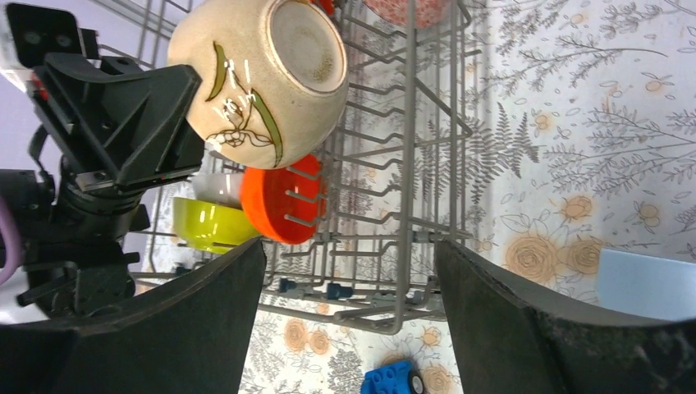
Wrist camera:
### So, the speckled beige bowl at (262, 49) or the orange bowl at (269, 204), which would you say is closer to the gripper's fingertips?
the speckled beige bowl

### Image-space vertical direction needed to move the yellow-green bowl at (213, 227) onto the speckled beige bowl at (262, 49): up or down?
up

### If the camera stays put, does the yellow-green bowl at (213, 227) need to go right or left to end up horizontally centred?
right

### Does sliding the speckled beige bowl at (262, 49) across to the yellow-green bowl at (213, 227) bring it closer to the camera or take it farther from the camera?
farther

